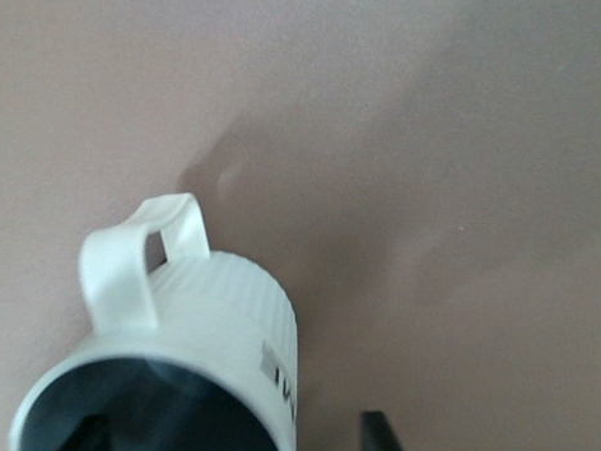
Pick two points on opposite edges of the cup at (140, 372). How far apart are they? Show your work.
True span ≈ 7.4 cm
Edge pixels: (47, 372), (296, 372)
Apparent span = 296 − 47 = 249 px
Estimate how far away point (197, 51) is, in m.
0.19
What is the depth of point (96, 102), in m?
0.20
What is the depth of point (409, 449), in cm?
22.3
